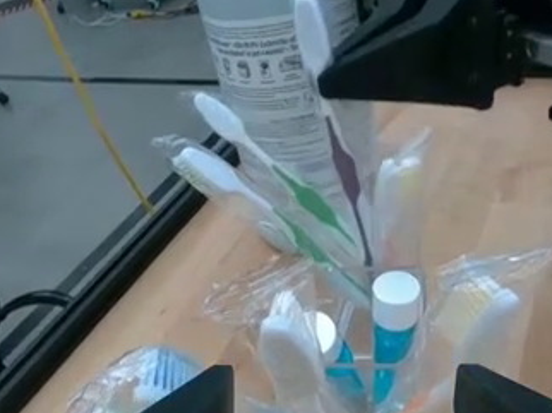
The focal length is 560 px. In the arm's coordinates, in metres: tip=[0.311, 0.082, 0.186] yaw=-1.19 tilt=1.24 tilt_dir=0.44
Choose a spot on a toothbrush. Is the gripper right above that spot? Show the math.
Toothbrush: pixel (311, 29)
Where the gripper would land: below the picture
Error right in the picture: about 0.002 m
Error up in the picture: about 0.181 m
Picture right, in the arm's axes = (cos(yaw), sin(yaw)) = (cos(-1.19), sin(-1.19)) = (0.372, -0.928)
Picture up, in the arm's axes = (-sin(yaw), cos(yaw)) = (0.928, 0.372)
Move = error right * picture right + error up * picture up = 0.002 * (0.372, -0.928) + 0.181 * (0.928, 0.372) = (0.169, 0.065) m
Target = tip + move = (0.311, 0.082) + (0.169, 0.065) = (0.480, 0.147) m
Distance to move = sqrt(0.169^2 + 0.065^2) = 0.181 m
Lined up (within 0.02 m)? 0.181 >= 0.02, so no
